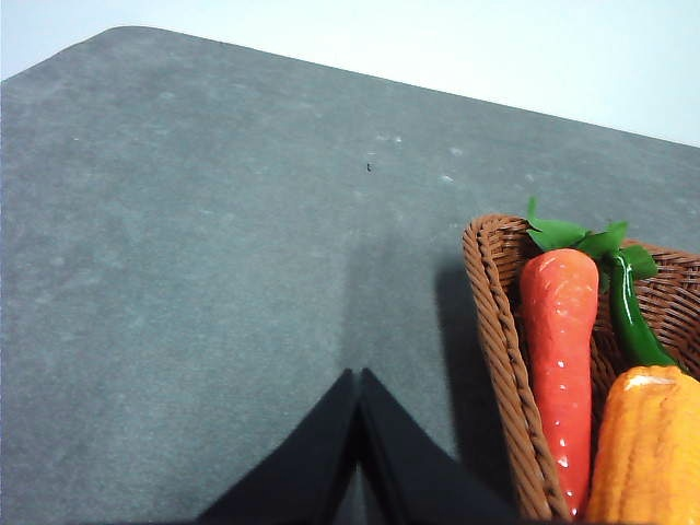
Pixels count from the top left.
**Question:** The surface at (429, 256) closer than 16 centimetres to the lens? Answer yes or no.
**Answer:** no

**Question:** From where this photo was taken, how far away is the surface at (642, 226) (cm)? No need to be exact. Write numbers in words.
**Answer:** forty-nine centimetres

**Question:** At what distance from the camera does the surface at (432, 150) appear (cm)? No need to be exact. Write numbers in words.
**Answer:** fifty-four centimetres

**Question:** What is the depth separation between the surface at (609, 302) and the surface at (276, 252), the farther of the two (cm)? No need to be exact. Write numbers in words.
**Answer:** five centimetres

